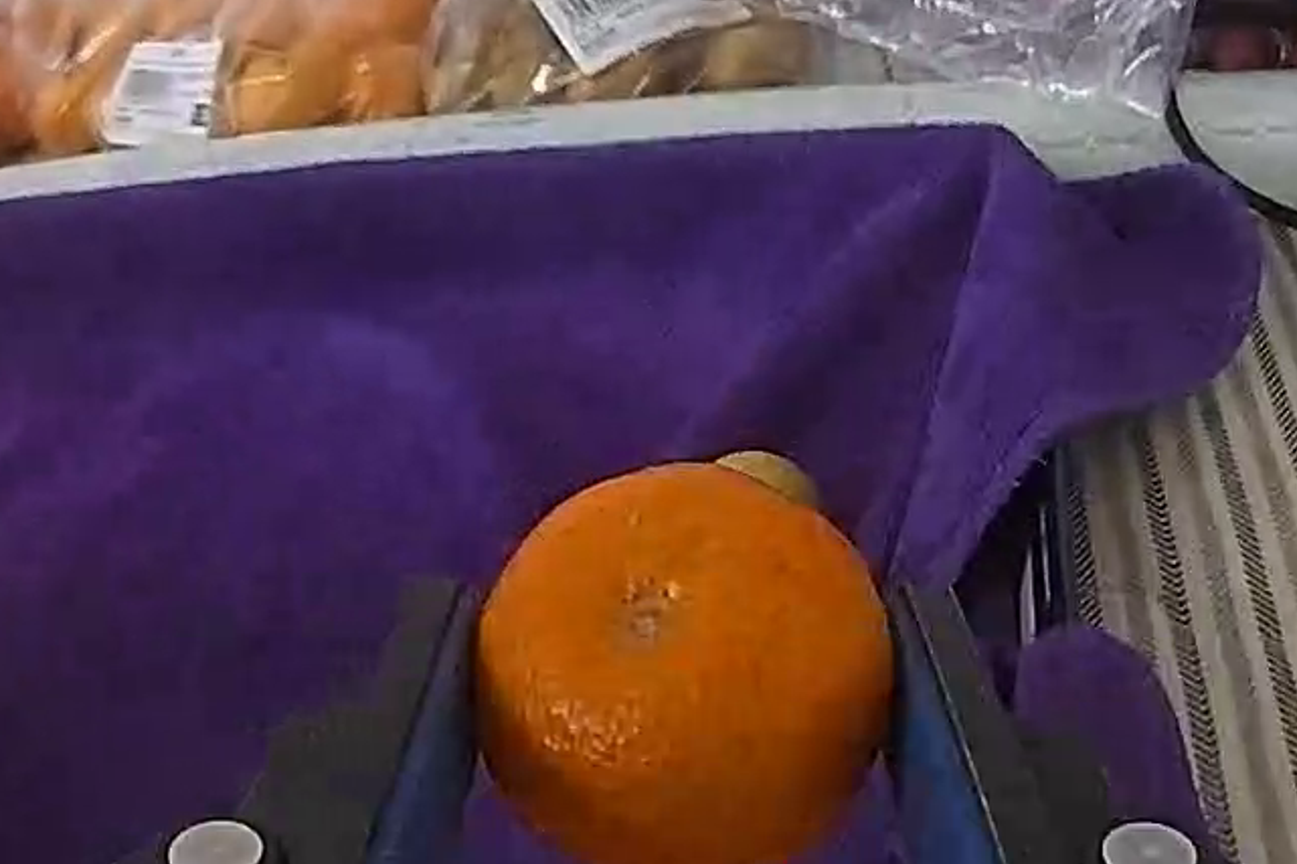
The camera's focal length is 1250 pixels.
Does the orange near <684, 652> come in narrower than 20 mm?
No.
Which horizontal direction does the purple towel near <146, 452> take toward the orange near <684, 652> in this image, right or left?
Right.
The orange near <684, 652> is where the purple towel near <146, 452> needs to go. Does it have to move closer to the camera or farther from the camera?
Closer.
